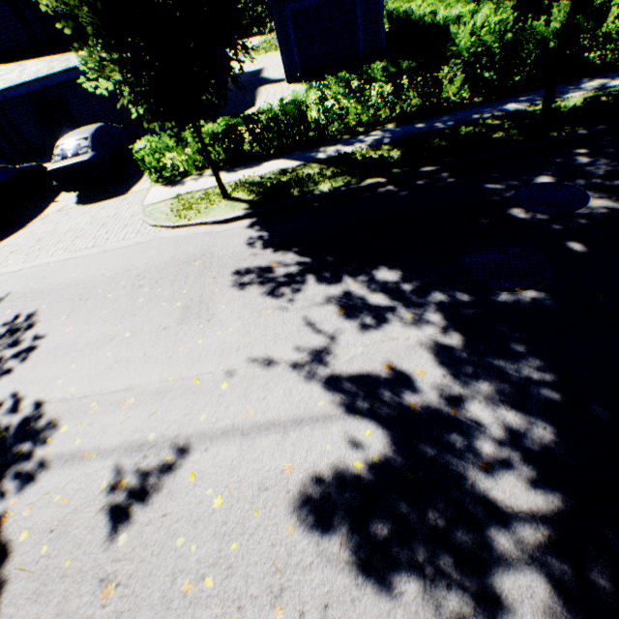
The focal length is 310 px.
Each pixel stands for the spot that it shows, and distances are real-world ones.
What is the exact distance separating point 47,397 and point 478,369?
6.25 meters

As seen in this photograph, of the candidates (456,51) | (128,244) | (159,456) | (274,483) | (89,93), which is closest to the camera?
(274,483)

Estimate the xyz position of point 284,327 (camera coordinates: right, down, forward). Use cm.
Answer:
(-38, 28, 480)

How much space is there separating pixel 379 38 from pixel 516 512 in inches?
797

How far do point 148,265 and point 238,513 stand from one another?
18.6 ft

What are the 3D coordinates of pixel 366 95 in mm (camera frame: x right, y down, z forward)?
(1760, -6662, 9625)

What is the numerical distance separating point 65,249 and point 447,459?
10189mm

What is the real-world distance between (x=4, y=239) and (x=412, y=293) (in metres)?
12.7

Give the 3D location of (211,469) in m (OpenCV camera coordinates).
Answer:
(-1.13, 1.84, 3.55)

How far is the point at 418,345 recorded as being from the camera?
13.3 feet

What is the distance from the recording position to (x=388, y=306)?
4.64 meters

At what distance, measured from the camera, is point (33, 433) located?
444 cm

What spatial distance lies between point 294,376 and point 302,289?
170 cm

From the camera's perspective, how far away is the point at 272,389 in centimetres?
409

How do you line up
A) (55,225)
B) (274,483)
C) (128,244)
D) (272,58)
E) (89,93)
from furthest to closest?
(272,58)
(89,93)
(55,225)
(128,244)
(274,483)

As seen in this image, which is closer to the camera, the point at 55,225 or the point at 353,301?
the point at 353,301

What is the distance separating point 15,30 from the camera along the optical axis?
14.6 metres

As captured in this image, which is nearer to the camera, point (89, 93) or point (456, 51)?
point (456, 51)

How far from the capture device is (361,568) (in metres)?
2.68

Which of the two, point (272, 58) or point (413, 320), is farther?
point (272, 58)

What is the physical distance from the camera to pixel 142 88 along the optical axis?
646 cm

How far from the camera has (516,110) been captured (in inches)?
321

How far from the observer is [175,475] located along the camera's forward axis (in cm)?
360
